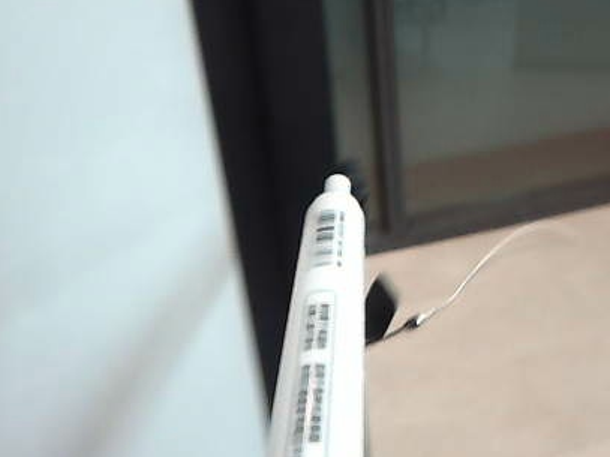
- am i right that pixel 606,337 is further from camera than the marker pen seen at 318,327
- yes
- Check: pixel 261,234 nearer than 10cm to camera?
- no
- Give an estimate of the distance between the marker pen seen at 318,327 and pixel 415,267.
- 1896mm or so.
